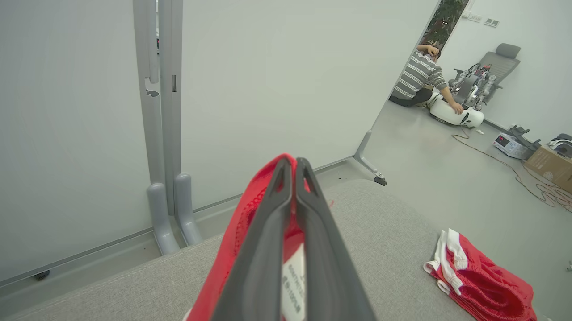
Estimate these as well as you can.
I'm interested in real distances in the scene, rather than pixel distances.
distance the spot at (241, 55) and the spot at (182, 120)
Answer: 0.18 meters.
Camera-to-spot at (448, 72) range?
Answer: 2.90 meters.
Where along the depth axis is the spot at (517, 100), counting from the camera?
Answer: 2.42 meters.
Say which is nearer to the lens: the spot at (144, 34) or the spot at (384, 137).
Answer: The spot at (144, 34).
camera to the spot at (439, 146) distance pls
Answer: 1.88 meters.
Can you tell how far the spot at (241, 55) is from the camera?
Answer: 0.44 meters.
At what distance from the camera does the spot at (182, 120) appear?
Answer: 0.45 meters.
